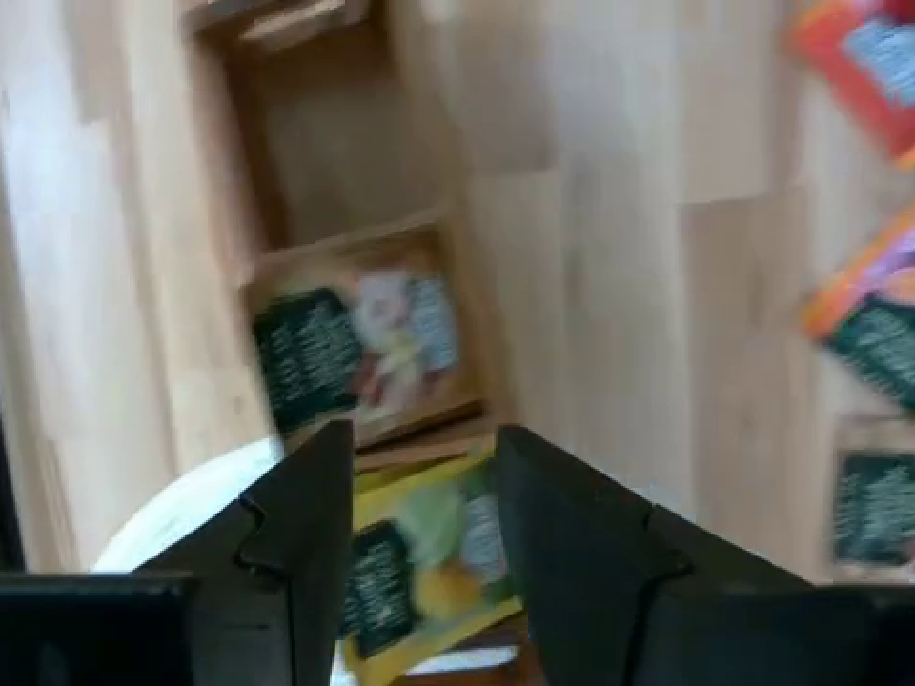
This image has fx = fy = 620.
the orange packet located at (894,315) camera distance: 21.5 cm.
the green-yellow packet located at (427,587) camera distance: 21.5 cm.
L/R offset to the orange packet located at (894,315): Right by 17.1 cm.
Tool tip up/down in camera frame to the green-yellow packet located at (427,587): Down.
